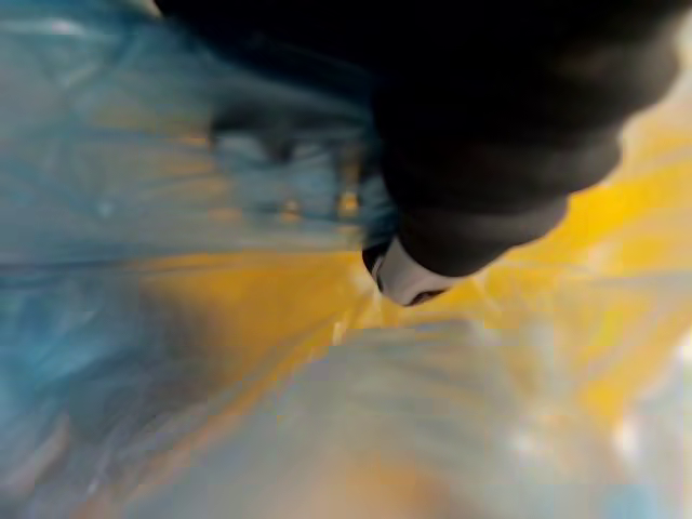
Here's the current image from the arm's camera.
[request] how far away is the spot at pixel (278, 80) from the spot at pixel (120, 16)
Give it in centimeters.
[reply] They're about 5.5 cm apart.
[request] What's the depth to the spot at pixel (44, 79) (centimeters)?
[reply] I'd say 11.2 cm.
[request] Give me the difference in range between the spot at pixel (624, 171) and the spot at pixel (120, 16), the first being farther. Give it in centimeters.
[reply] That's about 6.8 cm.
[request] Between the spot at pixel (247, 186) and the spot at pixel (44, 79), how far is it (centimeters)?
[reply] ~7.6 cm
[request] What depth does the camera see the spot at pixel (247, 186) at (centimeters)?
[reply] Roughly 12.3 cm from the viewpoint.
